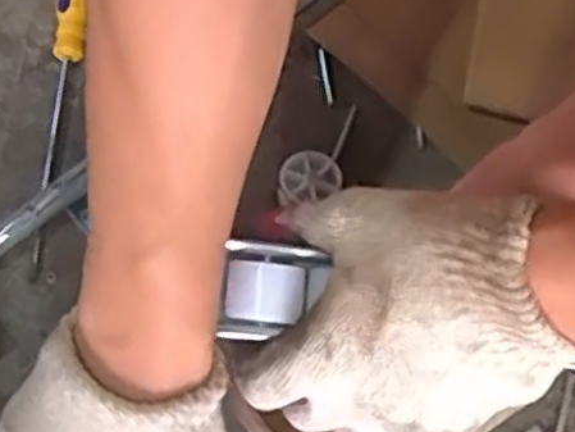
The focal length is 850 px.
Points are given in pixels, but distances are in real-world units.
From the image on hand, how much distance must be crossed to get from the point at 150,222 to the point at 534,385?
0.170 meters

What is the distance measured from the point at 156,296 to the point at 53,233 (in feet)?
0.588

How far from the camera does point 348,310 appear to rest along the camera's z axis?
35.0cm

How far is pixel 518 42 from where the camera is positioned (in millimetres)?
531

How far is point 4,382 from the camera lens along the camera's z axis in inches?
17.97

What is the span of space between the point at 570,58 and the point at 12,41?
0.336 m

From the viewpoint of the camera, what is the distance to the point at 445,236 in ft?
1.118

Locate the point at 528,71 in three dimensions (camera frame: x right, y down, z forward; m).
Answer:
(0.136, -0.084, 0.525)

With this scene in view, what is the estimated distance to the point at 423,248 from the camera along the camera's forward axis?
1.126ft

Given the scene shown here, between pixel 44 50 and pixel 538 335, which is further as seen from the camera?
pixel 44 50

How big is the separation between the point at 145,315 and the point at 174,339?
16 mm

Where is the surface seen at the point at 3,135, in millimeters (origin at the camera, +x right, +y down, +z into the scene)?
(-172, -49, 497)

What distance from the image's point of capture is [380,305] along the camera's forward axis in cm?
34.7

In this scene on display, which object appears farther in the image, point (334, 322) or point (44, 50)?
point (44, 50)

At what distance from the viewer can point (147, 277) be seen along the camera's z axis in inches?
12.61

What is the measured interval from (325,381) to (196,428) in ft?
0.185

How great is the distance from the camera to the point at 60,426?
339mm

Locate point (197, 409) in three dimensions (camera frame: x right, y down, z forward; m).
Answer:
(-0.037, 0.078, 0.344)

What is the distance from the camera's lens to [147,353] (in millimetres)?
332

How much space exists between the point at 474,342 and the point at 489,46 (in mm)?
243
